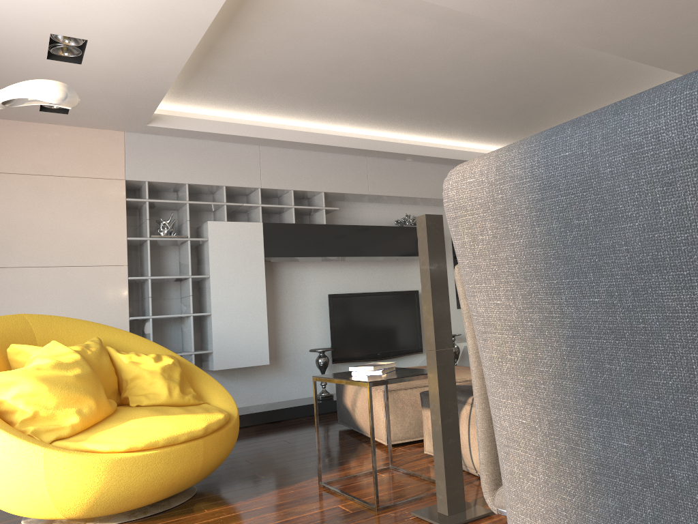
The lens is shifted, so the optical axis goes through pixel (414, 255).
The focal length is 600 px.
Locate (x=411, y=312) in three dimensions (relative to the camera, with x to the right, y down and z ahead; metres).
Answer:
(-0.04, 0.61, 6.55)

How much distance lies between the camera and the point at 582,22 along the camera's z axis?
11.7 ft

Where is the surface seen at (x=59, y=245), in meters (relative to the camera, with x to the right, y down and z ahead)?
(-2.70, -0.08, 4.55)

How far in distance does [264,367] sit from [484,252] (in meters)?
5.55

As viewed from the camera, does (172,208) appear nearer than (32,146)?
No

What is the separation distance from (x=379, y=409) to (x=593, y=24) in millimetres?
2740

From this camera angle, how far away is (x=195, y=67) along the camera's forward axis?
4236 millimetres

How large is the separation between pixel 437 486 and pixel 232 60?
3.16 m

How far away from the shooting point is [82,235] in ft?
15.2

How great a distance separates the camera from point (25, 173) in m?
4.48

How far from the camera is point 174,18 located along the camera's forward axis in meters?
3.20

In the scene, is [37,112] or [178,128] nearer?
[37,112]

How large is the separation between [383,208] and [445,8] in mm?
3210

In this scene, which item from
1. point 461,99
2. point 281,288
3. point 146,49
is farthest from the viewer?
point 281,288

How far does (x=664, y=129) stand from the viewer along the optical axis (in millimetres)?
323

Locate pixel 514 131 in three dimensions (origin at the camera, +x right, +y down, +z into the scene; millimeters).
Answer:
(1051, -1316, 6335)

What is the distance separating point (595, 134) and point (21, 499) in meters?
2.87

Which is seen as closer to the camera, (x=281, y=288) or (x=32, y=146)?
(x=32, y=146)

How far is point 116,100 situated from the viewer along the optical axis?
167 inches

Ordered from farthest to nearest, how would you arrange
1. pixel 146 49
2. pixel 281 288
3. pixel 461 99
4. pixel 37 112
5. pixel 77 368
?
pixel 281 288
pixel 461 99
pixel 37 112
pixel 146 49
pixel 77 368

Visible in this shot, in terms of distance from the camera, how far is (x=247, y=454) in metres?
4.01

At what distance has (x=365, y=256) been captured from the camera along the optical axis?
6042 mm

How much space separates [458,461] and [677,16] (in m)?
2.89
